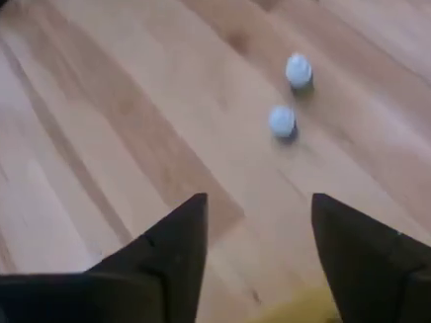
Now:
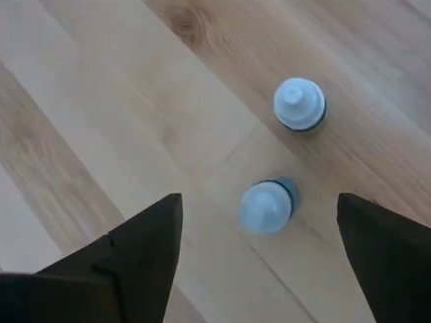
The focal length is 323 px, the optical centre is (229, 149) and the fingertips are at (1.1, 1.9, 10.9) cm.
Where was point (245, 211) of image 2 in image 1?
[270, 116]
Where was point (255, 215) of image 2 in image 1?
[275, 118]
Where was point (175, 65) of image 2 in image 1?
[230, 64]
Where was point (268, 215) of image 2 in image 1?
[282, 118]
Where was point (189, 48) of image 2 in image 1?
[239, 55]
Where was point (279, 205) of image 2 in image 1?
[288, 115]
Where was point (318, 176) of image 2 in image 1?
[309, 117]
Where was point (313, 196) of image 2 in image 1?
[307, 128]
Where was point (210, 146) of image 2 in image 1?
[247, 105]
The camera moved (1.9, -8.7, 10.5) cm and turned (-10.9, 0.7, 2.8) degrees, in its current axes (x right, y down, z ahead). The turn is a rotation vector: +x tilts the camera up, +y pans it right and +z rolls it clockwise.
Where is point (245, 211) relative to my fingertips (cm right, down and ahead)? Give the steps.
Same point in image 1: (270, 116)
Lens distortion: small
Corrected for the turn = (270, 116) rotated by (10.9, -0.7, -2.8) degrees = (264, 50)
Shift in y = 50 - 211 = -161 px
Pixels from centre = 50 - 149 = -99 px
Depth = (focal length · move down - pixels from centre · move ahead) / shift = (323 · (-8.7) - (-99) · 10.5) / (-161) = (-2810.1 - (-1039.5)) / (-161) = -1770.6 / (-161) = 11.0 cm
Right of the camera = (x - centre x) · depth / focal length = (245 - 229) · 11.0 / 323 = 0.5 cm
Down from the camera = (y - centre y) · depth / focal length = (211 - 149) · 11.0 / 323 = 2.1 cm
Offset = (right, down, depth) - fingertips = (0.5, 2.1, 11.0) - (1.1, 1.9, 10.9) = (-0.6, 0.2, 0.1) cm
Would the fingertips close on that exact spot? yes
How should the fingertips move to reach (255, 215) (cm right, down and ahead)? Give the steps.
Same point in image 1: (275, 118)
Lens distortion: small
Corrected for the turn = (275, 118) rotated by (10.9, -0.7, -2.8) degrees = (269, 52)
Shift in y = 52 - 215 = -163 px
Pixels from centre = 52 - 149 = -97 px
Depth = (focal length · move down - pixels from centre · move ahead) / shift = (323 · (-8.7) - (-97) · 10.5) / (-163) = (-2810.1 - (-1018.5)) / (-163) = -1791.6 / (-163) = 11.0 cm
Right of the camera = (x - centre x) · depth / focal length = (255 - 229) · 11.0 / 323 = 0.9 cm
Down from the camera = (y - centre y) · depth / focal length = (215 - 149) · 11.0 / 323 = 2.2 cm
Offset = (right, down, depth) - fingertips = (0.9, 2.2, 11.0) - (1.1, 1.9, 10.9) = (-0.2, 0.3, 0.1) cm
Would the fingertips close on that exact spot? yes
